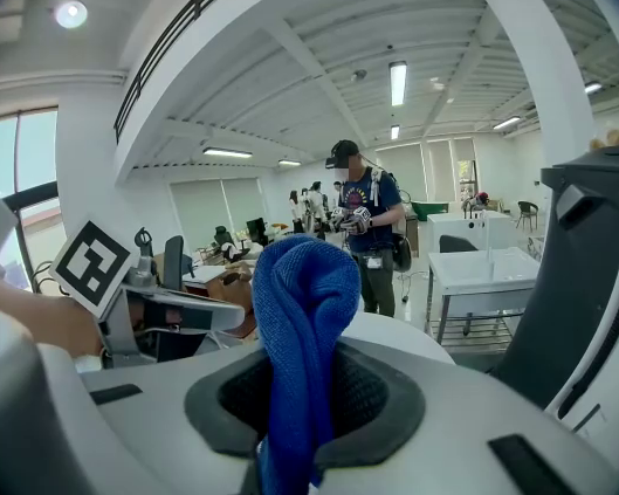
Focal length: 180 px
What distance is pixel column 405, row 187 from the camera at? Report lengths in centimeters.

Roughly 477.4 centimeters from the viewpoint.

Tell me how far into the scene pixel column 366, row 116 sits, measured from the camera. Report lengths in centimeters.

Estimated at 328.5 centimeters.

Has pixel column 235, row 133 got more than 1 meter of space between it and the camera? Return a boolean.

true

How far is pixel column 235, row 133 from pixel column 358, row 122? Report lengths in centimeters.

roughly 273.7 centimeters

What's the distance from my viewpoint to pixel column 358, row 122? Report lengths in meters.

Somewhere near 3.555 meters.

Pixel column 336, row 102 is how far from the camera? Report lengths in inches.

89.9 inches, roughly.

